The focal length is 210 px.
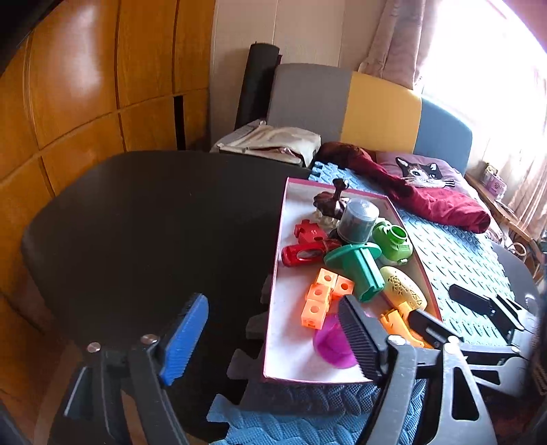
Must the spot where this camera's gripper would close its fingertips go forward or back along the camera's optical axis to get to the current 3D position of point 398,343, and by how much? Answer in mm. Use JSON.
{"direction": "back", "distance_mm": 64}

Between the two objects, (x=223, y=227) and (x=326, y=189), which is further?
(x=326, y=189)

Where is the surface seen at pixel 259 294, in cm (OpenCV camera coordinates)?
(-1.3, 6.1, 22.6)

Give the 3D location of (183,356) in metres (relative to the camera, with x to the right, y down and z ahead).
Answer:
(-0.039, 0.052, 0.076)

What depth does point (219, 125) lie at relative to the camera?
128.3 centimetres

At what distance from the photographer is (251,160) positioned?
508mm

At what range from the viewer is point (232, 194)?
377 millimetres

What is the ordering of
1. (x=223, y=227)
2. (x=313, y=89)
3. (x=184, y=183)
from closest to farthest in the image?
(x=223, y=227) < (x=184, y=183) < (x=313, y=89)

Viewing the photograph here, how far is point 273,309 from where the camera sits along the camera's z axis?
0.196 meters

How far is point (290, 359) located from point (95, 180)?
64.4 centimetres

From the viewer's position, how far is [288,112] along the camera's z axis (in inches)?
35.01

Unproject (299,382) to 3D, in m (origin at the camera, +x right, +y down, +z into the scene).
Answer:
(0.020, 0.102, 0.123)

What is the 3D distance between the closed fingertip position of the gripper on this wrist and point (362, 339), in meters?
0.067

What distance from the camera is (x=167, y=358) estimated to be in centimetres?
6.3

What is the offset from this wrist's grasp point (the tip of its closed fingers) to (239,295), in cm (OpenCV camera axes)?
(-3.5, 2.7, 9.2)

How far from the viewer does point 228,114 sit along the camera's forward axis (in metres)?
1.216

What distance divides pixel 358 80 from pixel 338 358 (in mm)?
1081

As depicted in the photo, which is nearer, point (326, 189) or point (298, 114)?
point (326, 189)

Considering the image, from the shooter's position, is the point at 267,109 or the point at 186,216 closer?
the point at 186,216

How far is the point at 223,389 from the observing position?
5.62 inches

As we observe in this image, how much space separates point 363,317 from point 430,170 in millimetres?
901

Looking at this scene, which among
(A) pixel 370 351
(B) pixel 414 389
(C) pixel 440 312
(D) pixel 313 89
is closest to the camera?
(A) pixel 370 351

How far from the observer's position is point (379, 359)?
63 millimetres

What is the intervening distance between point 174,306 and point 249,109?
3.572ft

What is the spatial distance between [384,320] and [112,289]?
12.71 inches

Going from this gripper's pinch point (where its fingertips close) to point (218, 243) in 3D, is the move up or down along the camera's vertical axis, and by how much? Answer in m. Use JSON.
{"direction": "up", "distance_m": 0.029}

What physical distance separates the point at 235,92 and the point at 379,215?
4.144 feet
